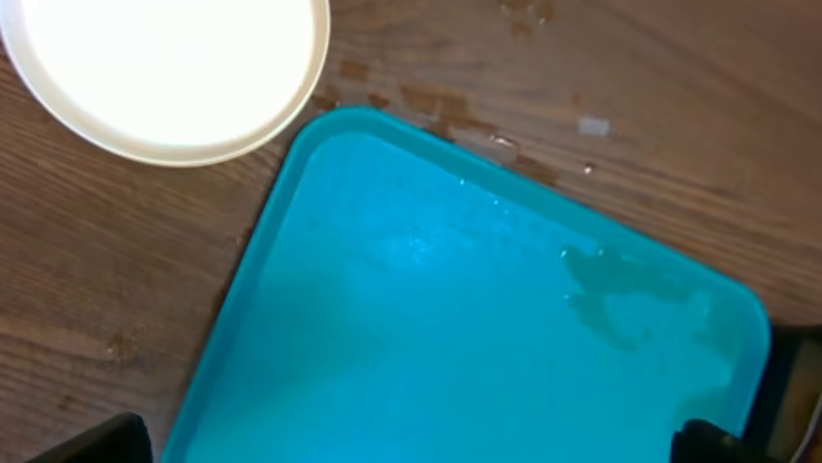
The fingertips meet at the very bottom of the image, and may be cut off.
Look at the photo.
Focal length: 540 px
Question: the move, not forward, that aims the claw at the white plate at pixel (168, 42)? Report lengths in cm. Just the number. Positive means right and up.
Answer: (-15.4, 4.3)

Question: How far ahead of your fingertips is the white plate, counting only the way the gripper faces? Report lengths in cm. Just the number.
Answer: 28.9

